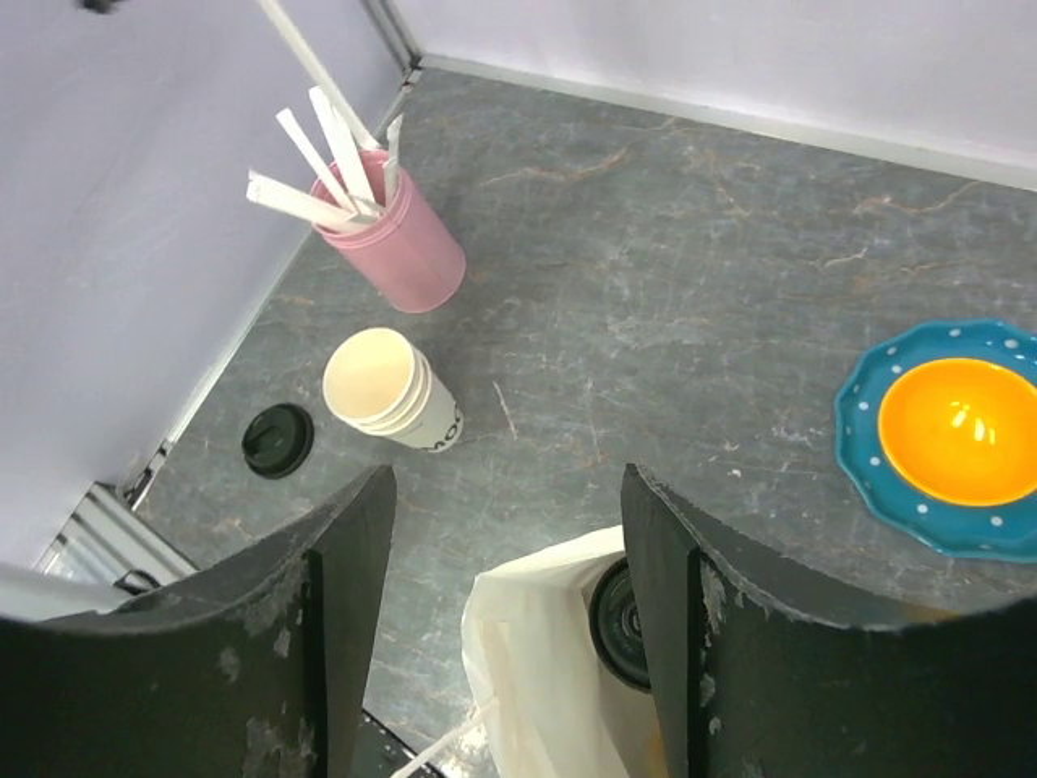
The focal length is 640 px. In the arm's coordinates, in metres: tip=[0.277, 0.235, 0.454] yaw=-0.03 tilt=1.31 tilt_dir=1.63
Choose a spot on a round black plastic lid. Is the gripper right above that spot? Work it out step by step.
Round black plastic lid: at (613, 608)
Where the gripper would land: (678, 619)
Gap right in the picture ≈ -0.029 m
Gap up in the picture ≈ -0.002 m
Picture right, in the arm's axes = (cos(yaw), sin(yaw)) = (cos(-0.03), sin(-0.03)) = (1.000, -0.030)
Picture up, in the arm's axes = (-sin(yaw), cos(yaw)) = (0.030, 1.000)
Move = gap right * picture right + gap up * picture up = -0.029 * (1.000, -0.030) + (-0.002) * (0.030, 1.000) = (-0.029, -0.001) m
New position = tip + move = (0.277, 0.235) + (-0.029, -0.001) = (0.248, 0.234) m
Length of the move = sqrt((-0.029)^2 + (-0.001)^2) = 0.029 m
Lined up (within 0.02 m)? 0.029 >= 0.02, so no
